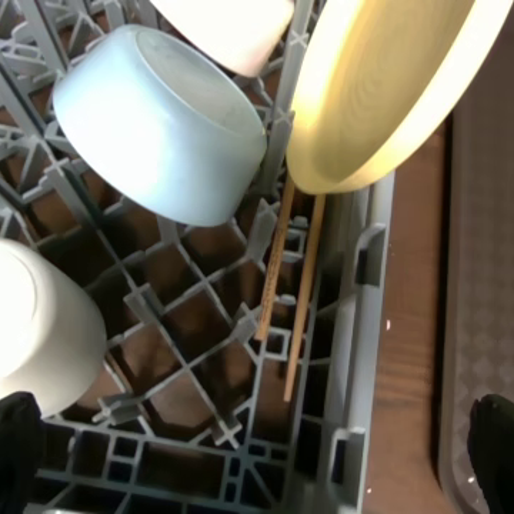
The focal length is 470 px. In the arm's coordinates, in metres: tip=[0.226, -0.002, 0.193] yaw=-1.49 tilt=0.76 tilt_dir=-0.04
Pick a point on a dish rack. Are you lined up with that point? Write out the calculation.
Dish rack: at (354, 329)
Going straight down, the gripper lands at: (215, 407)
Error right in the image ≈ 0.062 m
Error up in the image ≈ 0.037 m
Image right, in the arm's axes = (cos(yaw), sin(yaw)) = (cos(-1.49), sin(-1.49)) = (0.081, -0.997)
Image up, in the arm's axes = (-sin(yaw), cos(yaw)) = (0.997, 0.081)
Move = error right · image right + error up · image up = 0.062 · (0.081, -0.997) + 0.037 · (0.997, 0.081) = (0.042, -0.059) m
Goal = tip + move = (0.226, -0.002) + (0.042, -0.059) = (0.268, -0.061) m
Distance to move = √(0.042² + (-0.059)²) = 0.072 m
Lined up (within 0.02 m)? 0.072 ≥ 0.02, so no
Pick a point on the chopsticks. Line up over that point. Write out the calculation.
Chopsticks: at (301, 309)
Going straight down, the gripper lands at: (215, 407)
Error right in the image ≈ 0.053 m
Error up in the image ≈ 0.059 m
Image right, in the arm's axes = (cos(yaw), sin(yaw)) = (cos(-1.49), sin(-1.49)) = (0.081, -0.997)
Image up, in the arm's axes = (-sin(yaw), cos(yaw)) = (0.997, 0.081)
Move = error right · image right + error up · image up = 0.053 · (0.081, -0.997) + 0.059 · (0.997, 0.081) = (0.063, -0.048) m
Goal = tip + move = (0.226, -0.002) + (0.063, -0.048) = (0.289, -0.050) m
Distance to move = √(0.063² + (-0.048)²) = 0.079 m
Lined up already (within 0.02 m)? 0.079 ≥ 0.02, so no
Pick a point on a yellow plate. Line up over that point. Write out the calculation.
Yellow plate: at (391, 86)
Going straight down, the gripper lands at: (215, 407)
Error right in the image ≈ 0.090 m
Error up in the image ≈ 0.170 m
Image right, in the arm's axes = (cos(yaw), sin(yaw)) = (cos(-1.49), sin(-1.49)) = (0.081, -0.997)
Image up, in the arm's axes = (-sin(yaw), cos(yaw)) = (0.997, 0.081)
Move = error right · image right + error up · image up = 0.090 · (0.081, -0.997) + 0.170 · (0.997, 0.081) = (0.177, -0.076) m
Goal = tip + move = (0.226, -0.002) + (0.177, -0.076) = (0.403, -0.078) m
Distance to move = √(0.177² + (-0.076)²) = 0.193 m
Lined up already (within 0.02 m)? 0.193 ≥ 0.02, so no
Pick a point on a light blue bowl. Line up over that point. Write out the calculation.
Light blue bowl: at (164, 122)
Going straight down, the gripper lands at: (215, 407)
Error right in the image ≈ -0.029 m
Error up in the image ≈ 0.124 m
Image right, in the arm's axes = (cos(yaw), sin(yaw)) = (cos(-1.49), sin(-1.49)) = (0.081, -0.997)
Image up, in the arm's axes = (-sin(yaw), cos(yaw)) = (0.997, 0.081)
Move = error right · image right + error up · image up = -0.029 · (0.081, -0.997) + 0.124 · (0.997, 0.081) = (0.121, 0.039) m
Goal = tip + move = (0.226, -0.002) + (0.121, 0.039) = (0.347, 0.037) m
Distance to move = √(0.121² + 0.039²) = 0.127 m
Lined up already (within 0.02 m)? 0.127 ≥ 0.02, so no
